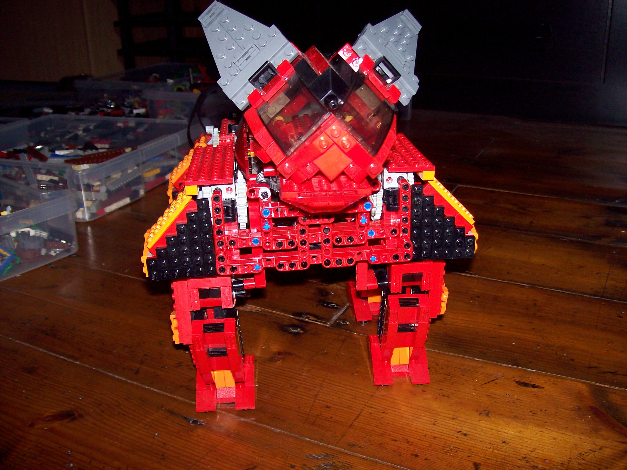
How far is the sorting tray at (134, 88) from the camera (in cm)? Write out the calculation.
Opposite edges: (78, 100), (208, 74)
True size: about 37.7 cm
Size in pixels = sqrt((208 - 78)^2 + (100 - 74)^2) = 133 px
Focal length: about 650 px
Distance = focal length * true size / size in pixels = 650 * 37.7 / 133 = 184.2 cm
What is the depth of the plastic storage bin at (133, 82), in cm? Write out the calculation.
Opposite edges: (77, 95), (206, 72)
True size: about 37.3 cm
Size in pixels = sqrt((206 - 77)^2 + (95 - 72)^2) = 131 px
Distance = focal length * true size / size in pixels = 650 * 37.3 / 131 = 185.1 cm
